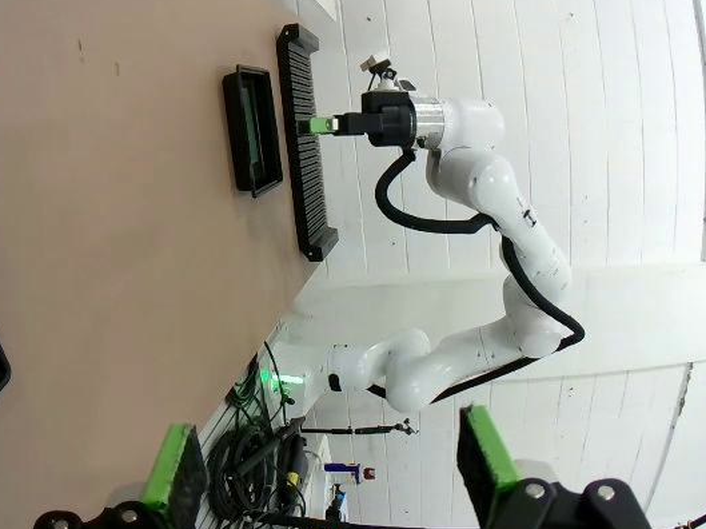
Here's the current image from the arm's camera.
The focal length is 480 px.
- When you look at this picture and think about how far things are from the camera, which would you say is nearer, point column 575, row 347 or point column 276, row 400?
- Should be point column 276, row 400.
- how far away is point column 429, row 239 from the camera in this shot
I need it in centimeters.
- I'd say 214 centimeters.
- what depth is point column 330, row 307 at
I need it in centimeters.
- I'd estimate 224 centimeters.
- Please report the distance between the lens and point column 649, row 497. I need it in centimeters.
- Estimated at 229 centimeters.
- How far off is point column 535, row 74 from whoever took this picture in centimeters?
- It's roughly 189 centimeters from the lens.
